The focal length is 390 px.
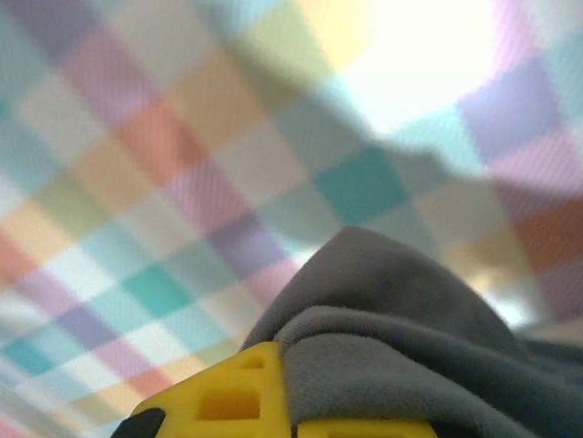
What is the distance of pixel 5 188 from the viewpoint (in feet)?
1.756

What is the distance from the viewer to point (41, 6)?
1.331 ft

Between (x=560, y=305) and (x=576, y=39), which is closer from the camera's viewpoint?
(x=576, y=39)

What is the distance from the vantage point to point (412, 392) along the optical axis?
0.066 meters

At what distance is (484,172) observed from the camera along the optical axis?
1.486 feet

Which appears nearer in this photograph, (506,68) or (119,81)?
(506,68)

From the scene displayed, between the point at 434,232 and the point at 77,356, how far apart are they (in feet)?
2.154

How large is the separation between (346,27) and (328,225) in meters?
0.232

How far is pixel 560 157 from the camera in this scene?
43.5cm

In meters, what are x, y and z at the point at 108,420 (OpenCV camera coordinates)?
(-0.384, 0.423, 0.816)

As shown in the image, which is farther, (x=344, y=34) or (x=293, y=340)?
(x=344, y=34)

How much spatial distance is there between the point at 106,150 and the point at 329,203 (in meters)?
0.287

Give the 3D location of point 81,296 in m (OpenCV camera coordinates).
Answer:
(-0.340, 0.125, 0.630)

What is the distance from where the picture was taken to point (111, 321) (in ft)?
2.144

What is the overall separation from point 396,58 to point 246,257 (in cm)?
31.4

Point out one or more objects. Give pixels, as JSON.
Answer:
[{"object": "bunched slate-grey t-shirt", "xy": [421, 355]}]

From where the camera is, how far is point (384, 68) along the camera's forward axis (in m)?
0.406

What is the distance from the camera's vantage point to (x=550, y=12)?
36.8cm
